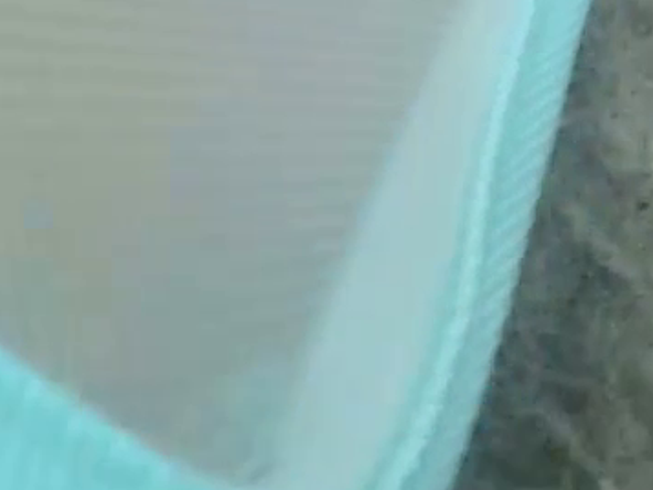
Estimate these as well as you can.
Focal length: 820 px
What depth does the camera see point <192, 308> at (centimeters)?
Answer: Maybe 14.1 cm.
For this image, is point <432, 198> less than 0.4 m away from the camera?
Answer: Yes.
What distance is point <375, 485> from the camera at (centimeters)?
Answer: Around 10.7 cm.
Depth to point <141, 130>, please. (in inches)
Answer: Somewhere near 5.8 in.
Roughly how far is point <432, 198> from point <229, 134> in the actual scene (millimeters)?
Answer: roughly 39 mm
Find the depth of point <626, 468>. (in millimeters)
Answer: Depth: 157 mm.
